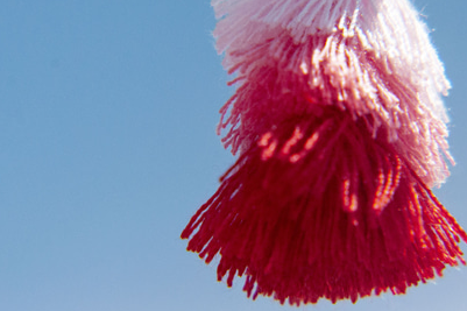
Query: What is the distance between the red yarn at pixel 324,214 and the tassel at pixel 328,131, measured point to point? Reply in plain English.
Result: From the red yarn at pixel 324,214 to the tassel at pixel 328,131 it is 11 mm.
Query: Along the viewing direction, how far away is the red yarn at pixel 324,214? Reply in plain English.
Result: Relative to the camera, the red yarn at pixel 324,214 sits at a depth of 95 mm.
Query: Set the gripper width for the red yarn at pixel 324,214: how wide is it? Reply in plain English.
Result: The red yarn at pixel 324,214 is approximately 34 mm in width.
